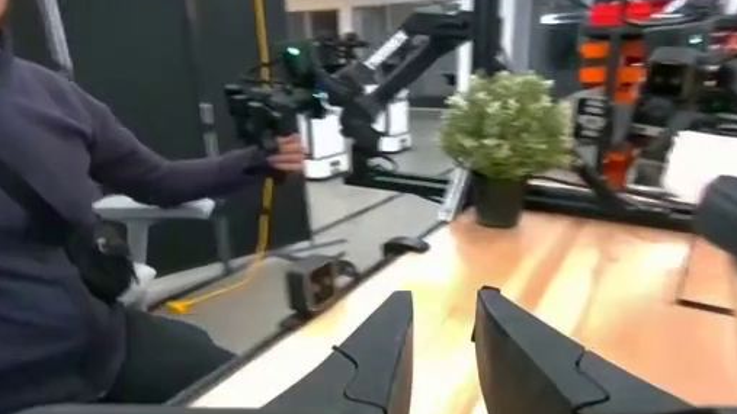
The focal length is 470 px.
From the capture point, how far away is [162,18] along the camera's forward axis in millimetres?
1917

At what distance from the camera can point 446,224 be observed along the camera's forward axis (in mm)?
706

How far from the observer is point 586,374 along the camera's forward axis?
62 millimetres

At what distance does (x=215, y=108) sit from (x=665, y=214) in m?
1.897

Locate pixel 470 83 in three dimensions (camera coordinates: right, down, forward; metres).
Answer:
(0.140, -0.168, 0.636)

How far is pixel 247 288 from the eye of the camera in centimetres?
229.4

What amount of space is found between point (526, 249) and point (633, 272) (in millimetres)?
129

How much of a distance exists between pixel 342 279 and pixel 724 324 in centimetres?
37.5

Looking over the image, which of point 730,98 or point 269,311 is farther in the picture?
point 269,311

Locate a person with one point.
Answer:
[16,214]

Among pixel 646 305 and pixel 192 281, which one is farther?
pixel 192 281

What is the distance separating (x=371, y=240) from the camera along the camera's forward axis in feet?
9.398

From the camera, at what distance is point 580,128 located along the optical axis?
2.107 ft

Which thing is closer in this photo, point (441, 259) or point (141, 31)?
point (441, 259)

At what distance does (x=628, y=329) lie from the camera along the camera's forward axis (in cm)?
41.0

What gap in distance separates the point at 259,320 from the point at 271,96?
1.420 m

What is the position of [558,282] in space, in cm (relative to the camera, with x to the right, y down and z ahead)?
(21.3, 8.4, 50.5)

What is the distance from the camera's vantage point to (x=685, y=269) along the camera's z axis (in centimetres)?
52.5
